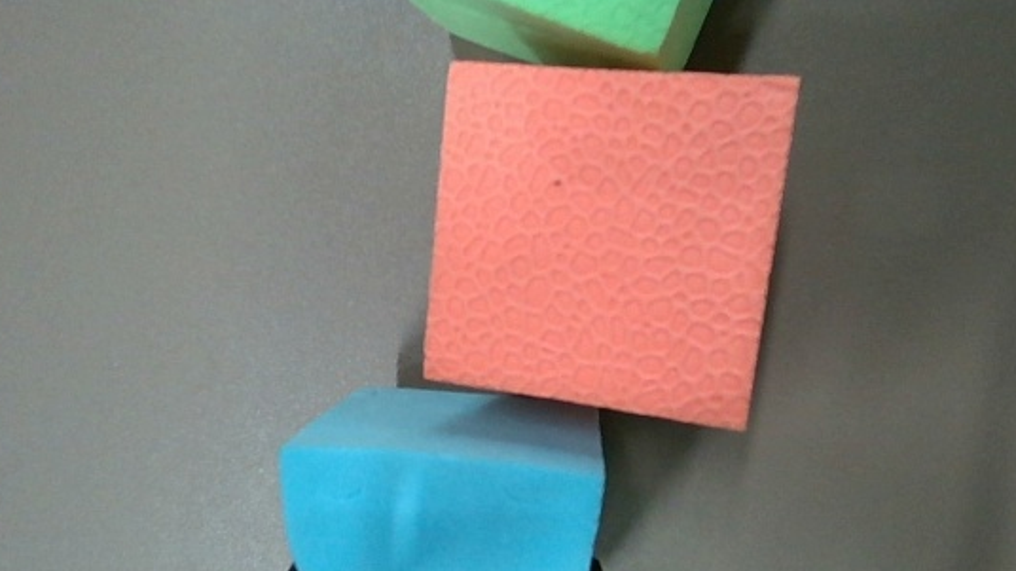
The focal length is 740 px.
The light blue block at pixel (442,511) is how far from the camera? Approximately 136 millimetres
the orange block at pixel (611,198), width Approximately 61 millimetres
How much distance separates the camera from the orange block at pixel (611,198)? Approximately 133 millimetres
